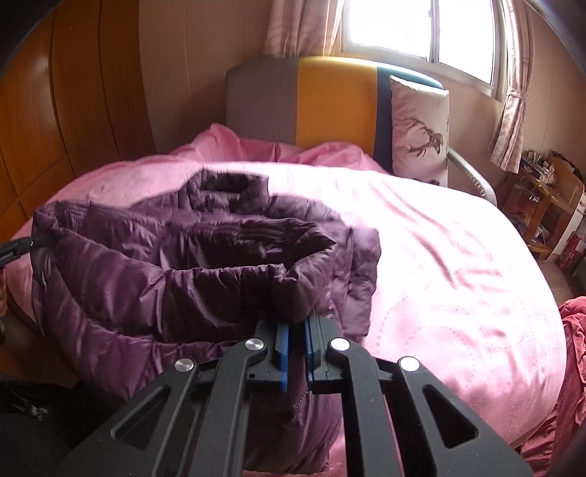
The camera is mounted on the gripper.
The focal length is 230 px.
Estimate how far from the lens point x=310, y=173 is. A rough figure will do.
~494 mm
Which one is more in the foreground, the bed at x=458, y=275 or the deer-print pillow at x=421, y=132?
the bed
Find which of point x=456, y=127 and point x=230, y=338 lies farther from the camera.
point x=456, y=127
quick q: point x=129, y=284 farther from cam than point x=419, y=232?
no
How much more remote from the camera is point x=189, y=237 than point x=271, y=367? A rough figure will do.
~147 mm
